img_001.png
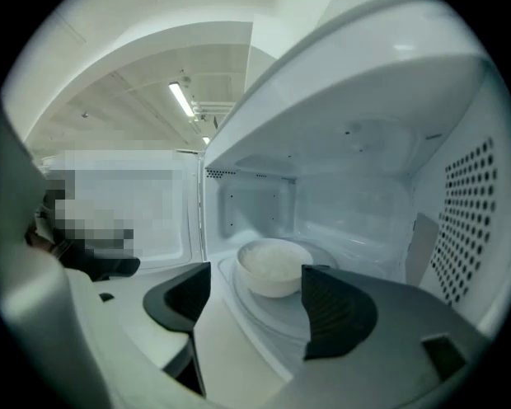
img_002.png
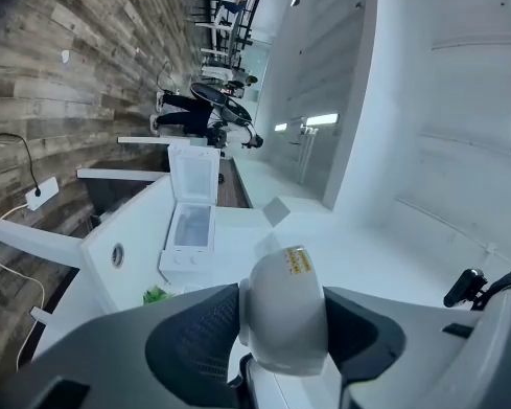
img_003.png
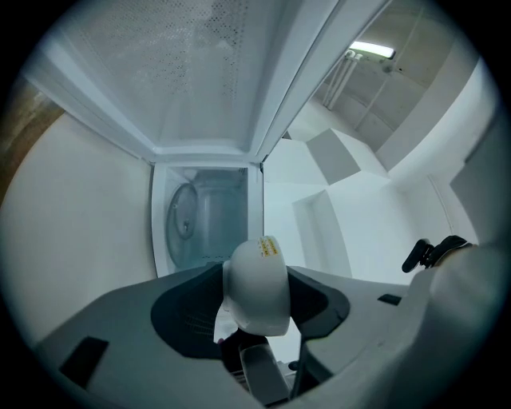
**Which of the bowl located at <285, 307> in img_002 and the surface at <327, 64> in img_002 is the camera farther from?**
The surface at <327, 64> in img_002.

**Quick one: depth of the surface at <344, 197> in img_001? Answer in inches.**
Around 9.7 inches.

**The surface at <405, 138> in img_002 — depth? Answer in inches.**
Around 49.0 inches.

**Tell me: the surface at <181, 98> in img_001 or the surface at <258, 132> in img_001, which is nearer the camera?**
The surface at <258, 132> in img_001.

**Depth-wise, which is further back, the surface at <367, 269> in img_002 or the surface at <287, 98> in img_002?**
The surface at <287, 98> in img_002.

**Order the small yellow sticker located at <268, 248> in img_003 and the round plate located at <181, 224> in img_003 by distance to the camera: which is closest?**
The small yellow sticker.

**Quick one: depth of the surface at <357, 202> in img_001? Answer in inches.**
Around 8.8 inches.

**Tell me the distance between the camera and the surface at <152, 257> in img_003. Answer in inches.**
Around 8.2 inches.

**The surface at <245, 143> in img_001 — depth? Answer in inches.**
Around 3.7 inches.

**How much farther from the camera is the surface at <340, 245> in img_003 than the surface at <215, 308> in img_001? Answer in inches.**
13.5 inches.

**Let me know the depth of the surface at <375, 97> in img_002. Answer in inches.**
Around 40.7 inches.

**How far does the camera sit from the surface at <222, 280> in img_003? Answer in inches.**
Around 3.7 inches.

